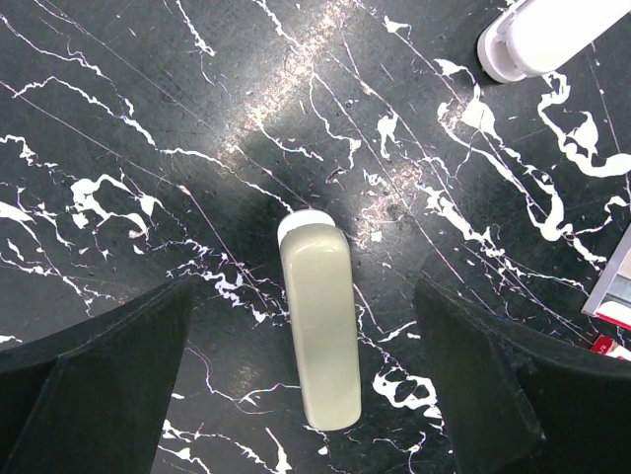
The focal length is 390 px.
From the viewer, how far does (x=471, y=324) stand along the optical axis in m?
0.098

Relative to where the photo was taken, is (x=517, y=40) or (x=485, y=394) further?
(x=517, y=40)

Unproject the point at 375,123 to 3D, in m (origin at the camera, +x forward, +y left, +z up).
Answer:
(0.193, -0.033, 0.058)

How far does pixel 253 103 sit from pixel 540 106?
0.148m

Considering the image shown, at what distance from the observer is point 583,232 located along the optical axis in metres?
0.218

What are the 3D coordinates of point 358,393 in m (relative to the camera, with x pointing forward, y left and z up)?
(0.182, -0.024, -0.072)

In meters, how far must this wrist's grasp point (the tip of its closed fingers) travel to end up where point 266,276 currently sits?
0.060

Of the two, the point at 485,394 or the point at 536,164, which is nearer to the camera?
the point at 485,394

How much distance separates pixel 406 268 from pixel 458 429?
11.3 centimetres

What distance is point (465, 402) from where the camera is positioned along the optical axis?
0.331 ft

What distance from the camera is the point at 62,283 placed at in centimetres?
19.6

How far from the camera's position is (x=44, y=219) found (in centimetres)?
18.8

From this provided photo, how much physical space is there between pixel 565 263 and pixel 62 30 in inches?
11.18

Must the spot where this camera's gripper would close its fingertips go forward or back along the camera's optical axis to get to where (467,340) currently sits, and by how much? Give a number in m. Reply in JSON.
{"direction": "back", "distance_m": 0.049}

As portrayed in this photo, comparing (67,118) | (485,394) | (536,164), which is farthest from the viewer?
(536,164)

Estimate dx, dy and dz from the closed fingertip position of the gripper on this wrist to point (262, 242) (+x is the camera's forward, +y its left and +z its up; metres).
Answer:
(0.052, 0.022, 0.017)

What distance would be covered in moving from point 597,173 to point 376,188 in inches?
4.93

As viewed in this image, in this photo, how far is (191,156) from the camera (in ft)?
0.616

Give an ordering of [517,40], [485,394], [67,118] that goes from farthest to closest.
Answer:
[67,118] → [517,40] → [485,394]

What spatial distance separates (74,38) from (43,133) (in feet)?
0.150

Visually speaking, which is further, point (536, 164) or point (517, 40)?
point (536, 164)

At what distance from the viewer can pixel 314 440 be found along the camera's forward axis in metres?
0.232

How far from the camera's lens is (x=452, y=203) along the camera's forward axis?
20.6cm

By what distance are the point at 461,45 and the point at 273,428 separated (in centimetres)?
23.1

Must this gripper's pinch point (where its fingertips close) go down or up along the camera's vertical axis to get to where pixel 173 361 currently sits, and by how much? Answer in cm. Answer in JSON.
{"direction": "down", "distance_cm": 2.2}

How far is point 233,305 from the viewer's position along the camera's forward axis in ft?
0.681

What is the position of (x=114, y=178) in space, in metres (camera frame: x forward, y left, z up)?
(0.187, 0.094, 0.030)
